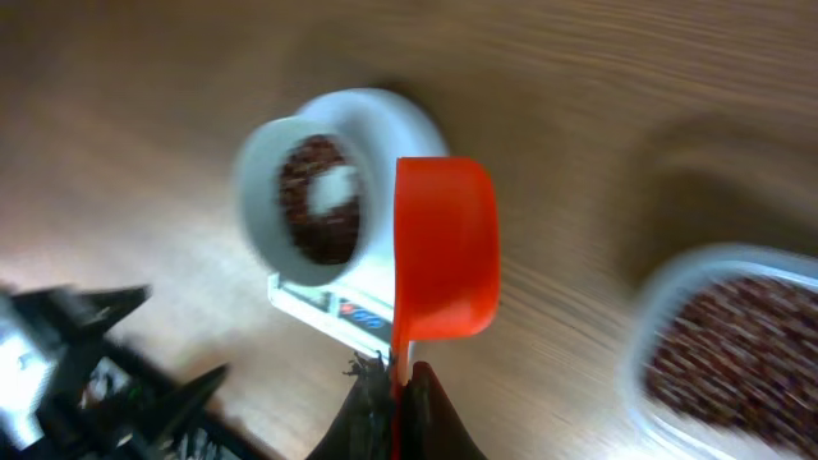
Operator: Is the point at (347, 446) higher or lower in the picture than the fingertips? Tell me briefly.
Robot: In the picture, the point at (347, 446) appears lower than the fingertips.
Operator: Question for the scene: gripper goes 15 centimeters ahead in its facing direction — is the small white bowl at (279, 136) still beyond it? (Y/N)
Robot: Y
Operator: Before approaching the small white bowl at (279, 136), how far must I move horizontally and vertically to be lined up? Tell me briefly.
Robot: Roughly 9.5 centimeters left and 0.7 centimeters up.
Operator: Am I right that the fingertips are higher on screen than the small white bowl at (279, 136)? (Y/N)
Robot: N.
